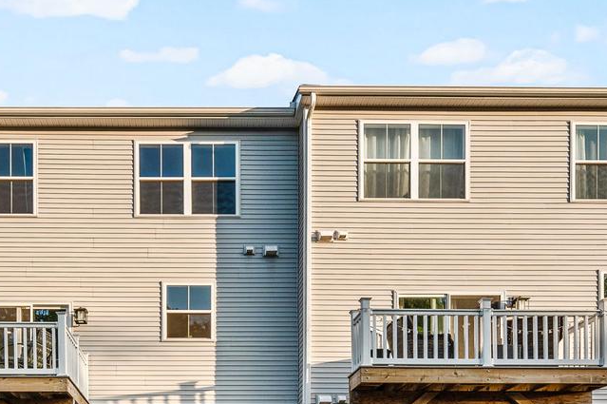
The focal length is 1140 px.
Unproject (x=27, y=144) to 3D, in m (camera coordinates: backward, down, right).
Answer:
(-19.44, -0.99, -4.77)

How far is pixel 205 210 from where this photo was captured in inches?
771

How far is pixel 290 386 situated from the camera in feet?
63.0

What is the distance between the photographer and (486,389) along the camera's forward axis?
1688cm

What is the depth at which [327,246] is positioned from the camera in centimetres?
1914

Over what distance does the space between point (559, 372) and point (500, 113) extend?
5.17 metres

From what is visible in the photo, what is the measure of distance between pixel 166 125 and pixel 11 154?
2725 mm

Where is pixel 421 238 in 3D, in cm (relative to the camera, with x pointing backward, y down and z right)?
(-1935, 62, 197)

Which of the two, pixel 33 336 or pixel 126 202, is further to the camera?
pixel 126 202

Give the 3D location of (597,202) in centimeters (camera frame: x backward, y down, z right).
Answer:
(-1969, 3, 494)

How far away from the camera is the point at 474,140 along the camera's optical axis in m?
19.6

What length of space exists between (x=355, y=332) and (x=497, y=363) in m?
2.28

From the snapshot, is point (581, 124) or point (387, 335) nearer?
point (387, 335)

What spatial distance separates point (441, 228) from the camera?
19440 mm

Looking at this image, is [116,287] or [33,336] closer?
[33,336]

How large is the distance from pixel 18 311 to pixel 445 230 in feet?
24.1

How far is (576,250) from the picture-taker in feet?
64.2

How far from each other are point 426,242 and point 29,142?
6.99 metres

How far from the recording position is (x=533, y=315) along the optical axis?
16.7 m

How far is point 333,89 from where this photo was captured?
1909 cm

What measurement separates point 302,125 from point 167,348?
4435mm
